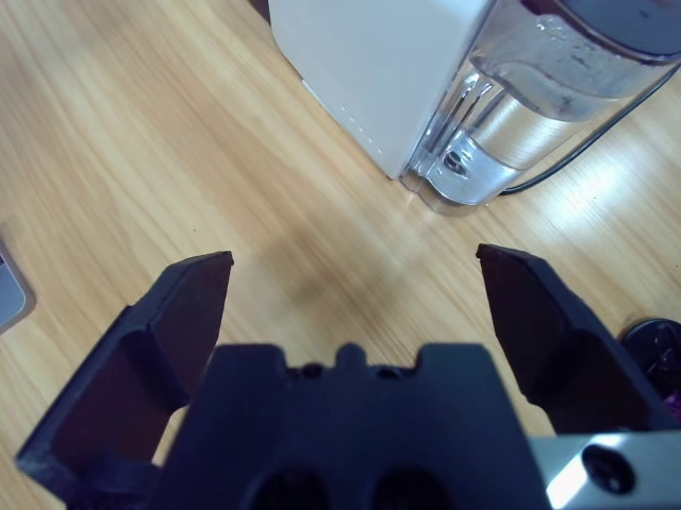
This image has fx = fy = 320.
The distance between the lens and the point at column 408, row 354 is 24 cm.
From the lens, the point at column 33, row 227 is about 23 cm away.
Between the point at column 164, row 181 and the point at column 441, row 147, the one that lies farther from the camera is the point at column 164, row 181.
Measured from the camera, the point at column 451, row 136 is 20 cm away.
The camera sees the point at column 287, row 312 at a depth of 24 cm.
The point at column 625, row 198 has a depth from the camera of 30 cm.
